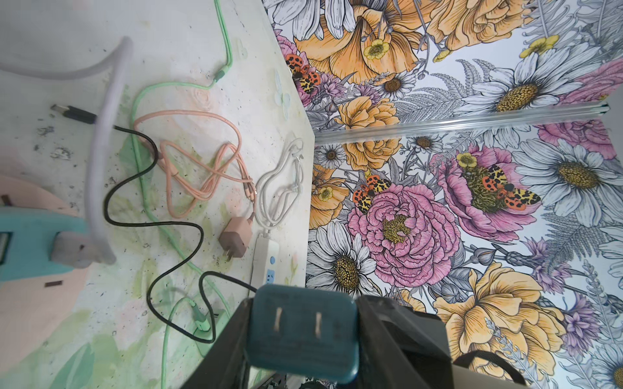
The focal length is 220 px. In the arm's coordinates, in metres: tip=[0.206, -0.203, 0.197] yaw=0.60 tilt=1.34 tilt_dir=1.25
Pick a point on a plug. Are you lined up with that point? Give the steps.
Plug: pixel (300, 316)
Where the gripper would land, going straight down: (61, 286)
Gap right in the picture ≈ -0.016 m (measured in the arm's xy plane; from this camera angle, the point appears right of the landing spot)
Gap up in the picture ≈ 0.004 m
Picture right, in the arm's axes = (cos(yaw), sin(yaw)) = (cos(0.60), sin(0.60)) = (0.825, 0.565)
Picture up, in the arm's axes = (-sin(yaw), cos(yaw)) = (-0.565, 0.825)
Move = gap right * picture right + gap up * picture up = -0.016 * (0.825, 0.565) + 0.004 * (-0.565, 0.825) = (-0.015, -0.006) m
Target = tip + move = (0.206, -0.203) + (-0.015, -0.006) = (0.191, -0.209) m
Length of the move = sqrt((-0.015)^2 + (-0.006)^2) = 0.016 m
Lined up (within 0.02 m)? 0.016 < 0.02, so yes
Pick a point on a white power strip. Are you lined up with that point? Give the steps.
White power strip: pixel (266, 259)
Where the gripper would land, going straight down: (61, 286)
Gap right in the picture ≈ 0.287 m
Gap up in the picture ≈ -0.025 m (measured in the arm's xy plane; from this camera angle, the point appears above the landing spot)
Picture right, in the arm's axes = (cos(yaw), sin(yaw)) = (cos(0.60), sin(0.60)) = (0.825, 0.565)
Picture up, in the arm's axes = (-sin(yaw), cos(yaw)) = (-0.565, 0.825)
Move = gap right * picture right + gap up * picture up = 0.287 * (0.825, 0.565) + (-0.025) * (-0.565, 0.825) = (0.251, 0.142) m
Target = tip + move = (0.206, -0.203) + (0.251, 0.142) = (0.457, -0.061) m
Length of the move = sqrt(0.251^2 + 0.142^2) = 0.288 m
Lined up (within 0.02 m)? 0.288 >= 0.02, so no
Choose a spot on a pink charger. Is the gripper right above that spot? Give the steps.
Pink charger: pixel (234, 237)
Where the gripper would land, going straight down: (61, 286)
Gap right in the picture ≈ 0.189 m
Gap up in the picture ≈ 0.018 m
Picture right, in the arm's axes = (cos(yaw), sin(yaw)) = (cos(0.60), sin(0.60)) = (0.825, 0.565)
Picture up, in the arm's axes = (-sin(yaw), cos(yaw)) = (-0.565, 0.825)
Move = gap right * picture right + gap up * picture up = 0.189 * (0.825, 0.565) + 0.018 * (-0.565, 0.825) = (0.146, 0.122) m
Target = tip + move = (0.206, -0.203) + (0.146, 0.122) = (0.352, -0.081) m
Length of the move = sqrt(0.146^2 + 0.122^2) = 0.190 m
Lined up (within 0.02 m)? 0.190 >= 0.02, so no
